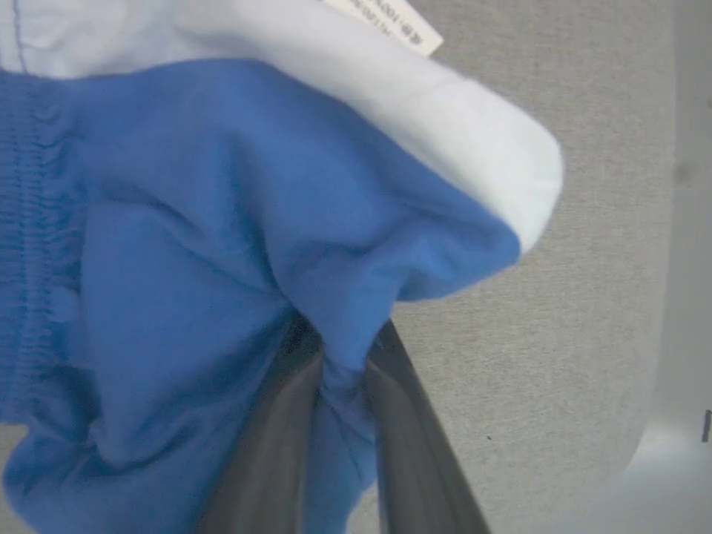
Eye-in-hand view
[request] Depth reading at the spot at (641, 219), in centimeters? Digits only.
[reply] 19.0
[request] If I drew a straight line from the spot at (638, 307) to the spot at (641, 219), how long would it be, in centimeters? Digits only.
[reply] 4.6
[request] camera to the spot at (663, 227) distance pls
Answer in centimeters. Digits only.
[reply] 19.6
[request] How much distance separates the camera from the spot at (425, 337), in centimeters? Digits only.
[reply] 16.1
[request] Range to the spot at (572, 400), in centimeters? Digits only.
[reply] 19.1
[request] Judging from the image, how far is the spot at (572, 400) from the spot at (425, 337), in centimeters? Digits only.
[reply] 9.1
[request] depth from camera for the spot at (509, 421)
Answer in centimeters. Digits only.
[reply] 18.1
